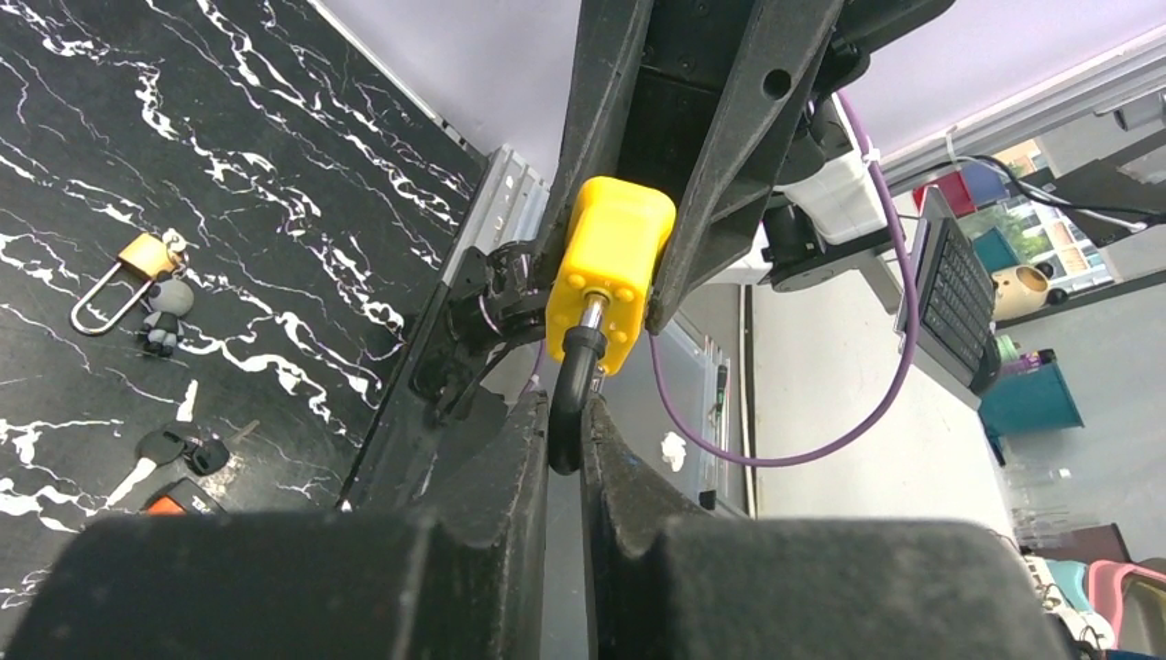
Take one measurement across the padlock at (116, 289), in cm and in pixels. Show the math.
True span ≈ 8.0 cm
Opposite edges: (74, 328), (166, 243)
Span in the image = √((166 − 74)² + (328 − 243)²) = 125 px
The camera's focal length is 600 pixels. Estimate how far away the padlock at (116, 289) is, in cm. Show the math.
Distance from the camera = focal length × true span / span in the image = 600 × 8.0 / 125 = 38.4 cm
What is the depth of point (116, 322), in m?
0.395
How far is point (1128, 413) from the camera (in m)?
2.094
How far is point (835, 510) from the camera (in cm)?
238.8
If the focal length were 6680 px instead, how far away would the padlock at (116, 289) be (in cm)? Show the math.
Distance from the camera = focal length × true span / span in the image = 6680 × 8.0 / 125 = 427.5 cm
